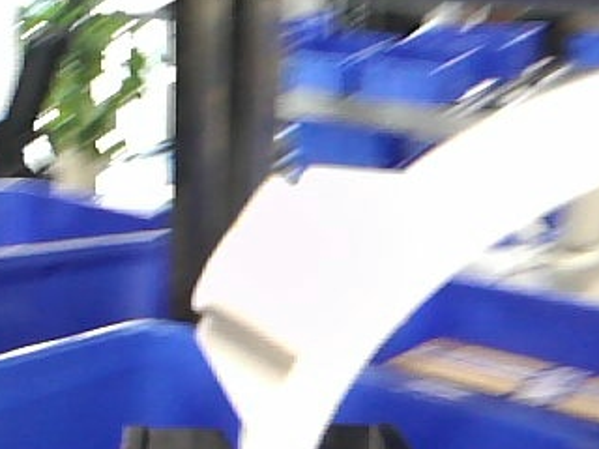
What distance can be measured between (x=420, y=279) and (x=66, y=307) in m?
0.755

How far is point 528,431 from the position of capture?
0.561m

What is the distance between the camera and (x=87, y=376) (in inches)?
23.21

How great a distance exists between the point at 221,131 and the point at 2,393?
38.3 cm

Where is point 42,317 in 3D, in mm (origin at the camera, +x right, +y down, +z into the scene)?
(-223, 80, 793)

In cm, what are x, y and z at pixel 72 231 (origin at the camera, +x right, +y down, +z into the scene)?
(-28.6, 0.8, 115.7)

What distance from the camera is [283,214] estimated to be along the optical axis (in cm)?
12.9

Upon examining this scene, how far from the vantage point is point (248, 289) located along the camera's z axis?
0.384 ft

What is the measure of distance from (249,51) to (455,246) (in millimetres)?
783

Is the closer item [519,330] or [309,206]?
[309,206]

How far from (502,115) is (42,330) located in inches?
29.26

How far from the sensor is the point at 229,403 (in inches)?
24.95

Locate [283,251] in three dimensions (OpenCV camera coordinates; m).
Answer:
(-0.002, 0.004, 0.121)

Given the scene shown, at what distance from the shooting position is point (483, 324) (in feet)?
3.313

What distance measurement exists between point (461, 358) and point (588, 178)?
89.1 centimetres

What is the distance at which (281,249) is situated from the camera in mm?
122

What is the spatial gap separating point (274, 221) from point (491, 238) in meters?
0.040

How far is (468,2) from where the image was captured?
2.948ft

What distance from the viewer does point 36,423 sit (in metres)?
0.549
